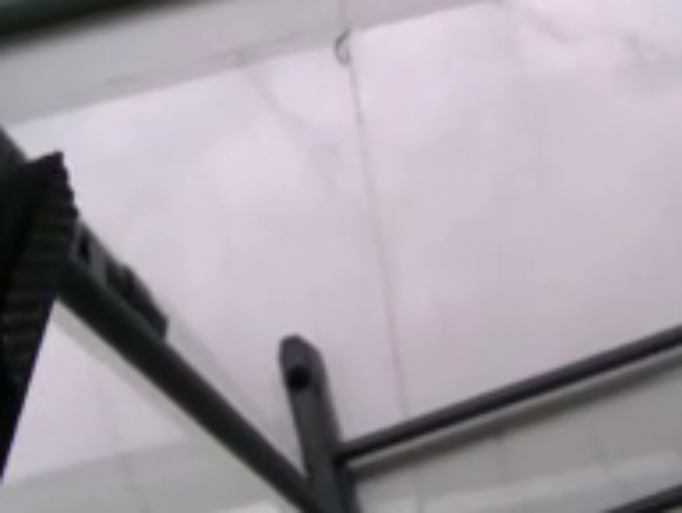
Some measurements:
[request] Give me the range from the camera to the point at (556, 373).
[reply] Approximately 108.9 centimetres
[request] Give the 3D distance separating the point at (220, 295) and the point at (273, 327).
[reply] Approximately 7.1 centimetres
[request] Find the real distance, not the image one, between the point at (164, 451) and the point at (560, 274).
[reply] Approximately 43.1 centimetres
